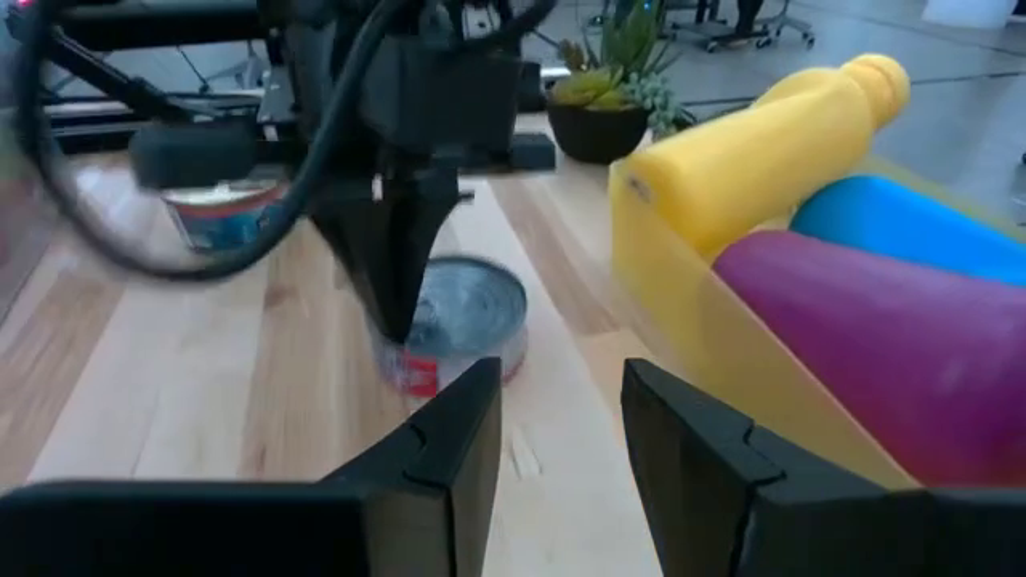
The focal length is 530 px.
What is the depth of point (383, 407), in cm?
26.2
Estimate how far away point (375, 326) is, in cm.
26.2
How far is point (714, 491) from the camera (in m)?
0.067
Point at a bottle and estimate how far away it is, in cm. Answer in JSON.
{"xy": [722, 177], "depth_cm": 27.5}
